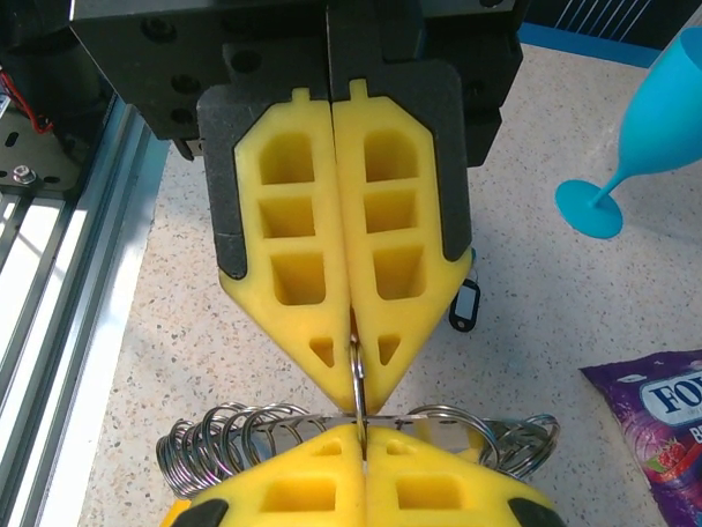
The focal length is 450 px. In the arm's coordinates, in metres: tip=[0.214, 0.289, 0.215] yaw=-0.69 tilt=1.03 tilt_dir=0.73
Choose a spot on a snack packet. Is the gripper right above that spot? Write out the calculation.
Snack packet: at (666, 398)
Where the gripper would land: (282, 522)
Gap right in the picture ≈ 0.273 m
Gap up in the picture ≈ 0.081 m
Picture right, in the arm's axes = (cos(yaw), sin(yaw)) = (cos(-0.69), sin(-0.69)) = (0.771, -0.637)
Picture up, in the arm's axes = (-sin(yaw), cos(yaw)) = (0.637, 0.771)
Move = gap right · picture right + gap up · picture up = 0.273 · (0.771, -0.637) + 0.081 · (0.637, 0.771) = (0.262, -0.111) m
Goal = tip + move = (0.214, 0.289) + (0.262, -0.111) = (0.476, 0.178) m
Distance to move = √(0.262² + (-0.111)²) = 0.285 m
Lined up (within 0.02 m)? 0.285 ≥ 0.02, so no
